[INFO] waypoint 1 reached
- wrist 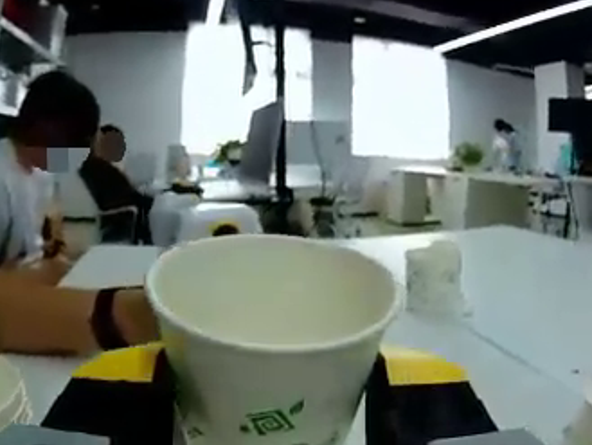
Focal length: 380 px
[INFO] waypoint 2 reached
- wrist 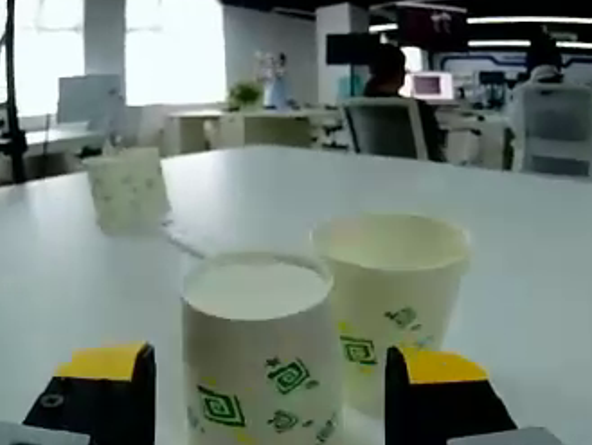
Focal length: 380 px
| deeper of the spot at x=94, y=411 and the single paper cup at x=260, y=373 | single paper cup at x=260, y=373 |
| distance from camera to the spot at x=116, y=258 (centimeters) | 34 |
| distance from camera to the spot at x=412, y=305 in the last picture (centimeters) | 14 |
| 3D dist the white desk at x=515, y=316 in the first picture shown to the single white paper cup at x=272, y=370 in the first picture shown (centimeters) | 52 |
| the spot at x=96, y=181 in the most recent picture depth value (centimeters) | 40 |
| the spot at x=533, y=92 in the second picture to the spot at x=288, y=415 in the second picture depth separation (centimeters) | 151 |
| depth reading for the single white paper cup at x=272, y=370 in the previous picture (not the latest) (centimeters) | 7 |
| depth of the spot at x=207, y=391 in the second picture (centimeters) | 11 |
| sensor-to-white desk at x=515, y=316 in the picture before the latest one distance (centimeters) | 47 |
